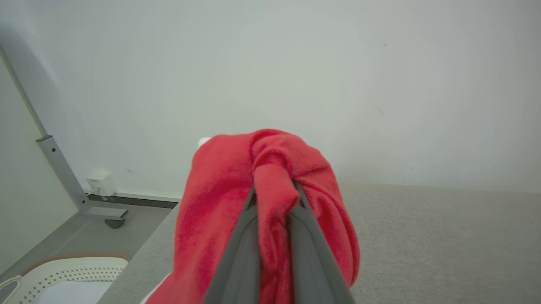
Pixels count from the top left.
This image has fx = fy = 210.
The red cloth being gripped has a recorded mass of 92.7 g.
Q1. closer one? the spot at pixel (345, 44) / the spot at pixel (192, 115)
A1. spot at pixel (345, 44)

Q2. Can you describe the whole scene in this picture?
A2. A gripper with dark grey fingers is holding a bunched-up red cloth above a flat grey surface. Behind it is a plain pale wall, and at the lower left there is a pale perforated basket with something white inside. Further back on the left, a grey metal support with a dark caster stands on the floor.

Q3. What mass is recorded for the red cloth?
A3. The red cloth's recorded mass is 92.7 g.

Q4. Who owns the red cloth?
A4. The photo can't tell us that.

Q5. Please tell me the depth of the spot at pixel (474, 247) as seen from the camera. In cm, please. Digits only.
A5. 25.2

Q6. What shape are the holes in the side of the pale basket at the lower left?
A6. Small and round

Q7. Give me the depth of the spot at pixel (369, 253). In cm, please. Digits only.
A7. 25.5

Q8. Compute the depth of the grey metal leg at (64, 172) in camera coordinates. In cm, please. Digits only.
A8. 69.4

